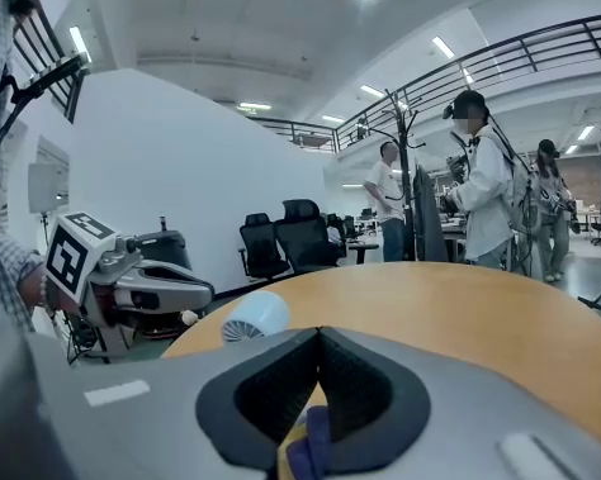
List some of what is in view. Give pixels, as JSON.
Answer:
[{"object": "cloth", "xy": [307, 447]}, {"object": "fan", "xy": [256, 315]}]

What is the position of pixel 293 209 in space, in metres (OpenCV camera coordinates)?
(-0.051, -0.214, 1.337)

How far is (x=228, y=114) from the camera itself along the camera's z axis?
232.9 cm

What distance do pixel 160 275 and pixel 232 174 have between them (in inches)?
97.87

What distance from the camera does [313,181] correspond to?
10.129 feet

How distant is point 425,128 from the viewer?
259.4 cm

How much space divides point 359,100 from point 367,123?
5.376ft

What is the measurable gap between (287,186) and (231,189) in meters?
0.83

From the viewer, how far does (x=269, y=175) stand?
2.69 metres

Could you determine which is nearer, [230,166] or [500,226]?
[500,226]

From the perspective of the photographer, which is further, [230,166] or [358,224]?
[358,224]

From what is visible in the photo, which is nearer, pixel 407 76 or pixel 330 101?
pixel 407 76

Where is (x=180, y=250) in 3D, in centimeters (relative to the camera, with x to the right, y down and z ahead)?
(-114.6, 9.9, 170.4)

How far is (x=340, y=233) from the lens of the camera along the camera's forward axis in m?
2.86

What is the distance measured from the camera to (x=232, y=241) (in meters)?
2.43

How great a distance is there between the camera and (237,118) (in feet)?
7.87

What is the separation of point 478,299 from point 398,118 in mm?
1070

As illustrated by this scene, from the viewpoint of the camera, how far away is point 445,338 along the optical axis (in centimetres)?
26.5
